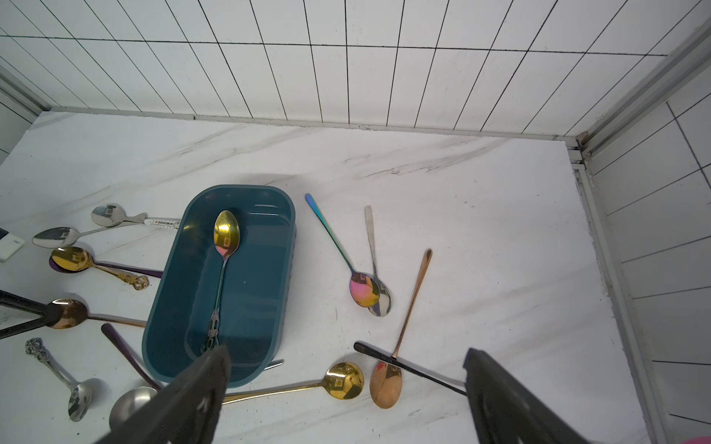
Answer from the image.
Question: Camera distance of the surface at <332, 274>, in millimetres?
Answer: 386 millimetres.

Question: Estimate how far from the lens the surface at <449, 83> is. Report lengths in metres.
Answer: 0.421 metres.

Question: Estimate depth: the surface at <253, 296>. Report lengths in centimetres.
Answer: 37.6 centimetres.

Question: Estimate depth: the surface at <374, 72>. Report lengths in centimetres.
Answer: 42.6 centimetres.

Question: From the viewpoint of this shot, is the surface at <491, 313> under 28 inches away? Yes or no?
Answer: Yes.

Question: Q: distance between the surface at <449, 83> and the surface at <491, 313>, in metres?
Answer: 0.348 metres.

